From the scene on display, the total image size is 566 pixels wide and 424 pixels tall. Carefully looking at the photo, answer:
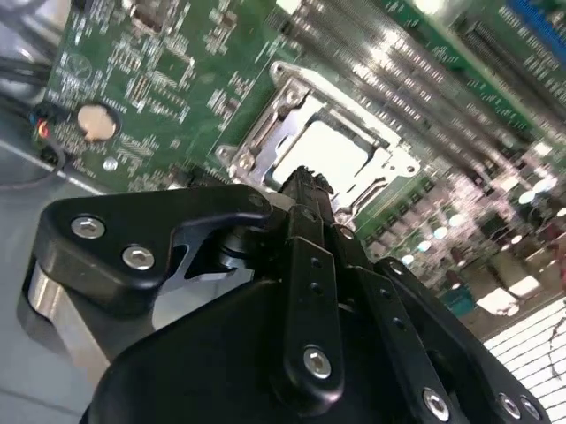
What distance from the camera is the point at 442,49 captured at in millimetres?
150

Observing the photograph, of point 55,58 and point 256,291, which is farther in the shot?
point 55,58

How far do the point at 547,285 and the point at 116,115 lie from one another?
0.278 meters

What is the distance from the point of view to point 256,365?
0.064 meters

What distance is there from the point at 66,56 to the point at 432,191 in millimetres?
214

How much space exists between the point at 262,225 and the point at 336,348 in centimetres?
4.8

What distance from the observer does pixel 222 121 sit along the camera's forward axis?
192mm

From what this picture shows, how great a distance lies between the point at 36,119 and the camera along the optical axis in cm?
17.7

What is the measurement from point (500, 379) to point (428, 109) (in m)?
0.139

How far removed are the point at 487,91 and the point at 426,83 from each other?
0.096 ft

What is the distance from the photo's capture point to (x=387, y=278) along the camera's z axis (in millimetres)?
102

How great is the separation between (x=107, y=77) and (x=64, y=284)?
0.148m

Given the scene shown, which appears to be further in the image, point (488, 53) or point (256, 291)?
point (488, 53)

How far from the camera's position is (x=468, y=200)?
0.707 ft

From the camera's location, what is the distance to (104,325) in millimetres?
65

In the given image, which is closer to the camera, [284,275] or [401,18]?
[284,275]

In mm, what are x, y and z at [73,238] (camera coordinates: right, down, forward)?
(-40, 5, 66)

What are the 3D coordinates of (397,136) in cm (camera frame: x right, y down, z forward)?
(6.4, -4.1, 19.3)

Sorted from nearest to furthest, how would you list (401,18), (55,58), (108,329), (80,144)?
(108,329) < (401,18) < (55,58) < (80,144)

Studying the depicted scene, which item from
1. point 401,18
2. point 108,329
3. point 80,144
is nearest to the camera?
point 108,329

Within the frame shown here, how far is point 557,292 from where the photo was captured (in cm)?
21.2

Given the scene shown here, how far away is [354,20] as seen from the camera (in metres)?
0.160

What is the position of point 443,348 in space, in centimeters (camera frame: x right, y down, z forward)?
(4.4, 3.8, 9.5)
